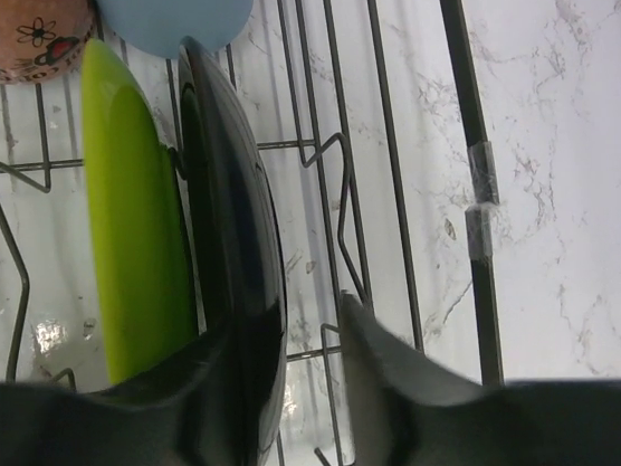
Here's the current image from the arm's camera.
Input: Say the depth of the surface at <293, 134>. Measure in centimetres. Round it. Just the number.
Output: 25
Input: Give the depth of the surface at <112, 58> relative to the camera. Measure in centimetres. Round it. Just the number.
Output: 12
Input: Tell me the distance between the camera and the surface at <544, 210>. Measure in centimetres. Round it. Just the number.
Output: 29
Input: Report the depth value at the surface at <566, 94>. Measure in centimetres. Round it. Just the number.
Output: 30
Input: Find the depth of the surface at <579, 85>. Measure in centimetres. Round it. Just the number.
Output: 31
Input: Looking at this photo, what's the depth of the surface at <440, 139> (centimetres)? Round it. Just the number.
Output: 28
